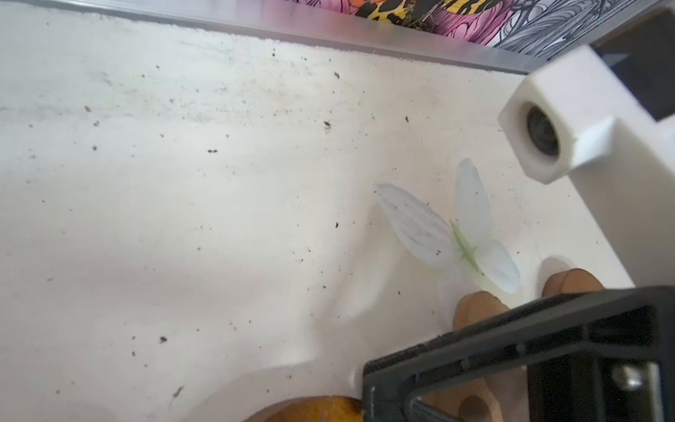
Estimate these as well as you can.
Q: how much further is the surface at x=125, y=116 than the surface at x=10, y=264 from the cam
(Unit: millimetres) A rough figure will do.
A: ~35 mm
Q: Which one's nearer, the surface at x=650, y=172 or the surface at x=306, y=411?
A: the surface at x=306, y=411
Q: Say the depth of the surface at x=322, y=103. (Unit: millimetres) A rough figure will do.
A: ~189 mm
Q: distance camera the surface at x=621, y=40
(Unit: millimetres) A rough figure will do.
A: ~138 mm
